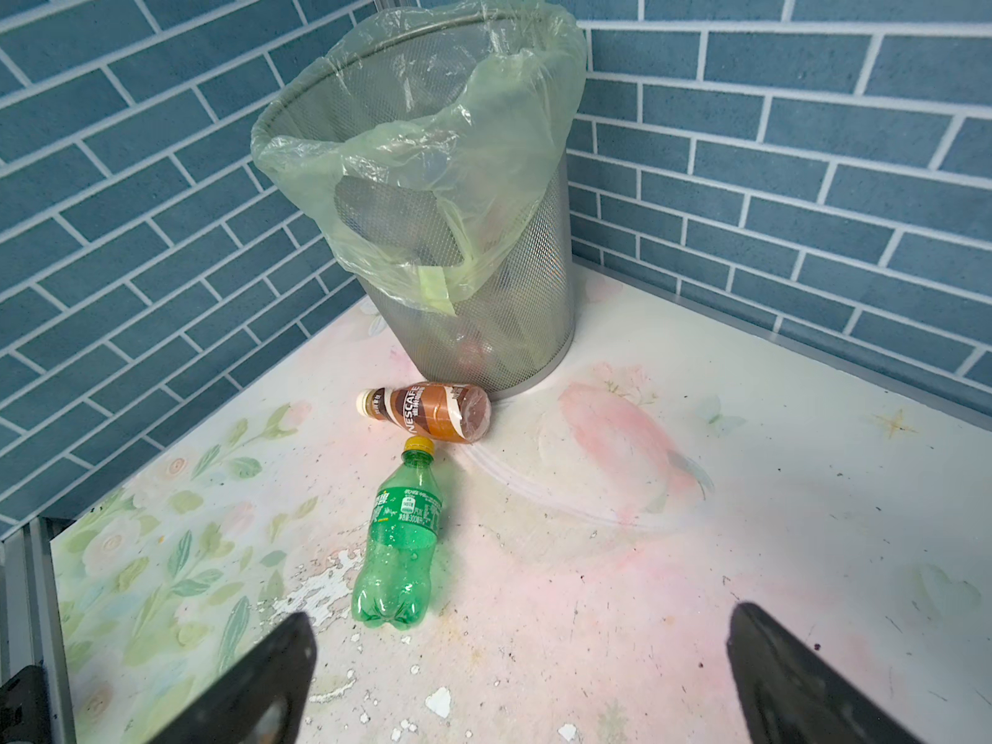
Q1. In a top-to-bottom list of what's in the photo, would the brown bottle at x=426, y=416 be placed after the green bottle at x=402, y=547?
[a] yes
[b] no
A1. b

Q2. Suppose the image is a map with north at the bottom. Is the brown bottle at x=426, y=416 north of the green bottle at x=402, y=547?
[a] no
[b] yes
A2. a

